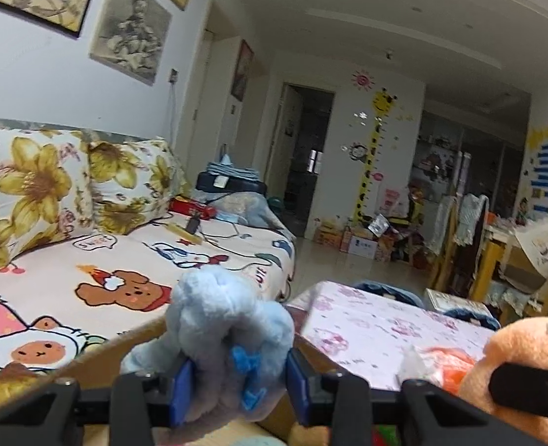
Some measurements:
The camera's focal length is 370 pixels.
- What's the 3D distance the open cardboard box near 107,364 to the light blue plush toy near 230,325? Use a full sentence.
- The light blue plush toy near 230,325 lies at a distance from the open cardboard box near 107,364 of about 0.1 m.
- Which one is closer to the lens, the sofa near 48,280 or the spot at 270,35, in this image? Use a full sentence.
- Between the sofa near 48,280 and the spot at 270,35, the one that comes first in depth is the sofa near 48,280.
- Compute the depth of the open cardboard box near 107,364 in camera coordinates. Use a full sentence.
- From where the picture was taken, the open cardboard box near 107,364 is about 0.2 m away.
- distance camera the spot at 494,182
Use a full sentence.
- The depth of the spot at 494,182 is 4.0 m.
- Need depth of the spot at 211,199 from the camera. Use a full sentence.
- Along the camera's viewing axis, the spot at 211,199 is 1.8 m out.
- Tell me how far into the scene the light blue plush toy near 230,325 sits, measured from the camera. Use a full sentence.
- The light blue plush toy near 230,325 has a depth from the camera of 0.1 m.
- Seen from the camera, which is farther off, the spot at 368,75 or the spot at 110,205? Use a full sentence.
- Between the spot at 368,75 and the spot at 110,205, the one lying at greater depth is the spot at 368,75.
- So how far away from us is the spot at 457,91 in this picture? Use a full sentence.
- The distance from the camera to the spot at 457,91 comes out to 3.5 m.
